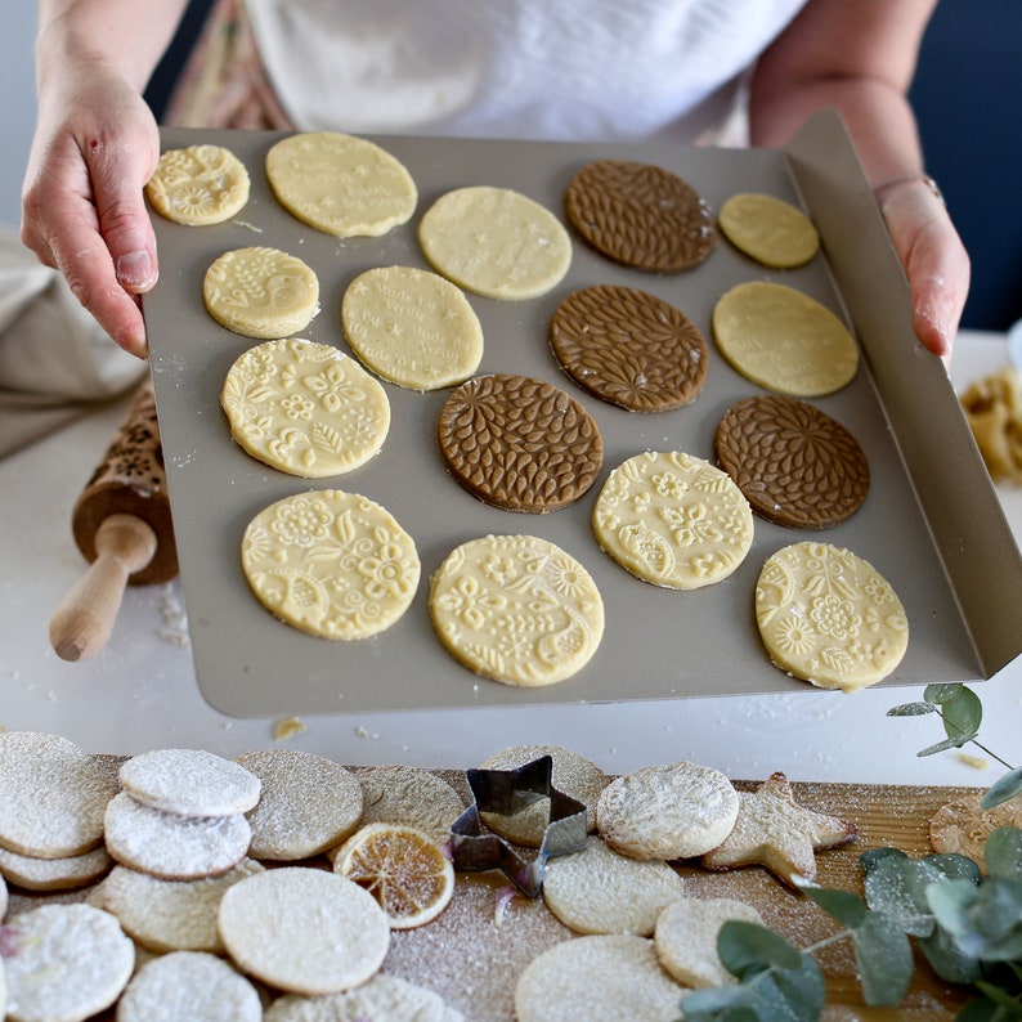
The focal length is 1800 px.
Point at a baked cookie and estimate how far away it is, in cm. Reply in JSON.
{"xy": [630, 348], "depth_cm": 88.3}
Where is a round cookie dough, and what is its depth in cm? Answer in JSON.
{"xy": [331, 564], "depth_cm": 77.7}
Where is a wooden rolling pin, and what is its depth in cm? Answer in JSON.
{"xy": [117, 533], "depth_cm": 87.7}
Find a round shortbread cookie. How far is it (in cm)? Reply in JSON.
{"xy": [521, 601], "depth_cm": 78.7}
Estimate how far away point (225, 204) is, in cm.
87.4
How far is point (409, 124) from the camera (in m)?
1.055
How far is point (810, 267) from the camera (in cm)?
95.8
